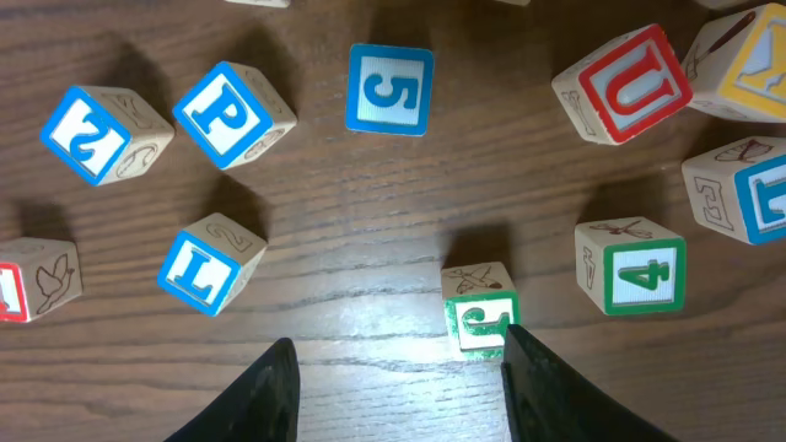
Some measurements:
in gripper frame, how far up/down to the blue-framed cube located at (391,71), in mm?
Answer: up: 60
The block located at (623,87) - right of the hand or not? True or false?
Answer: True.
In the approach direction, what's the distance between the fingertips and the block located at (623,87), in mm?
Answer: 72
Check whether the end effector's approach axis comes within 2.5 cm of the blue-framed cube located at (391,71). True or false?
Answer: False.
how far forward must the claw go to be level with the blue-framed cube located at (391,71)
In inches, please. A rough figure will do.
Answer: 3
